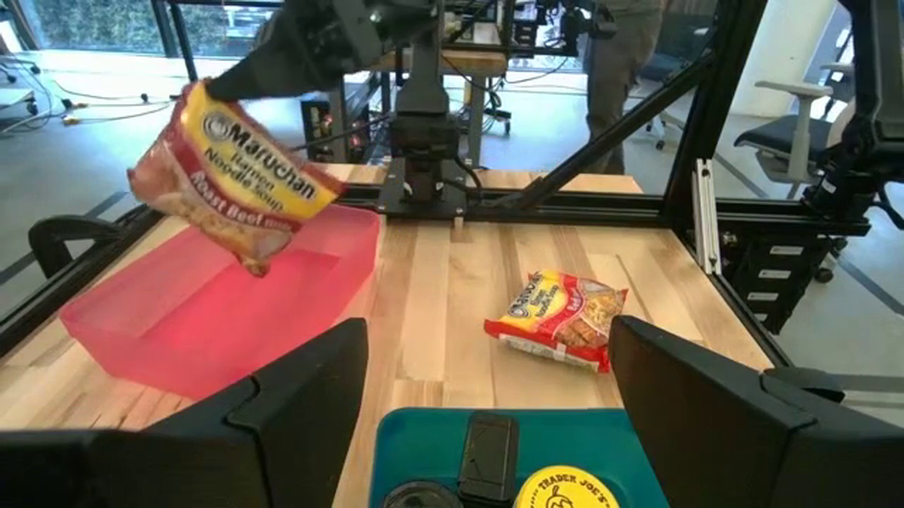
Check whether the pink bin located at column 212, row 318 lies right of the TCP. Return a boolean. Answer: False
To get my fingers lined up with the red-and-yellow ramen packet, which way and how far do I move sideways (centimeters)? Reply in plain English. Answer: It comes to 17.1 cm left.
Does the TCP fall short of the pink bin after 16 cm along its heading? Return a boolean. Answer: True
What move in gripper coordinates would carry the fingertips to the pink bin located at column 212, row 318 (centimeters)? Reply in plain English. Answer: It's 25.9 cm left, 16.1 cm down and 31.9 cm forward.
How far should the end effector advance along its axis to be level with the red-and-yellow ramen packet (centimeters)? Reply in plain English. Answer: That'd be 23.3 cm.
